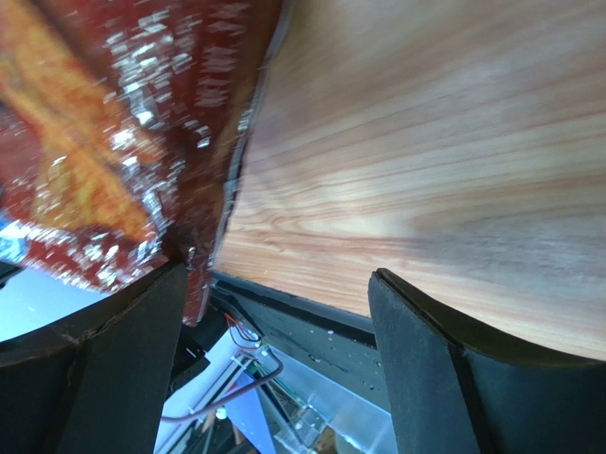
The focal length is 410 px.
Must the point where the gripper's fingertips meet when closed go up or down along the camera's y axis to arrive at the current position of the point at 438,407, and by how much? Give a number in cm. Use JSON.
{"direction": "down", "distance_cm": 2.0}

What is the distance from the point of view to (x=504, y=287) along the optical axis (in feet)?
0.431

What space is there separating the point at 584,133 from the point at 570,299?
5.7 cm

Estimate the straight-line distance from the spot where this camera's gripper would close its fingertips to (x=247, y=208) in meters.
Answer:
0.092

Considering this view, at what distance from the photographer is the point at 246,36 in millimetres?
99

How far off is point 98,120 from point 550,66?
109 millimetres

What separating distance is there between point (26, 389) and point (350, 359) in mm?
296

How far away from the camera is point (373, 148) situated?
0.400 feet

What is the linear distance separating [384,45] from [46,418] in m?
0.097

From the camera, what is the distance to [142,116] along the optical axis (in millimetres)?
107

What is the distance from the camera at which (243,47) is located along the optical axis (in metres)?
0.101

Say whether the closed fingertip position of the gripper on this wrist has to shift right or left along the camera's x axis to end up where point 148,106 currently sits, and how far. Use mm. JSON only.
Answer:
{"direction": "left", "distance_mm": 31}

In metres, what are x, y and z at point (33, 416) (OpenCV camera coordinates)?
(-0.040, 0.028, 0.058)

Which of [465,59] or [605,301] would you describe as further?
[605,301]

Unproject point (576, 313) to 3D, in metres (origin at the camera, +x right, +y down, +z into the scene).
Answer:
(0.077, 0.024, 0.119)

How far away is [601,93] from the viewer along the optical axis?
7.3 cm

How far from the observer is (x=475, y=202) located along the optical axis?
11.1 cm

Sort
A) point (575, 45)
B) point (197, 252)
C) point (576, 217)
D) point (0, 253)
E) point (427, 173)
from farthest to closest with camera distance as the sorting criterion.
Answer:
1. point (0, 253)
2. point (197, 252)
3. point (427, 173)
4. point (576, 217)
5. point (575, 45)

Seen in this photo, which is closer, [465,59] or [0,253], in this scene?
[465,59]

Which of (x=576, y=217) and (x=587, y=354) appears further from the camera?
(x=587, y=354)

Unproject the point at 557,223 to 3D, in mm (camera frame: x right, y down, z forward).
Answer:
(60, -1, 99)

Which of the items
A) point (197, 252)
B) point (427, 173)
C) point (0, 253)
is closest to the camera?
point (427, 173)

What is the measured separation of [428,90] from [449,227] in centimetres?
4.8

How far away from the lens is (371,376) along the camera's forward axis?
319 millimetres

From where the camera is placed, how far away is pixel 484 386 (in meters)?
0.067

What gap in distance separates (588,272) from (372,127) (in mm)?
66

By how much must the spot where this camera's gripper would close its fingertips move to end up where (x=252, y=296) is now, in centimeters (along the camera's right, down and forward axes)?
(-4.3, 5.7, 27.8)
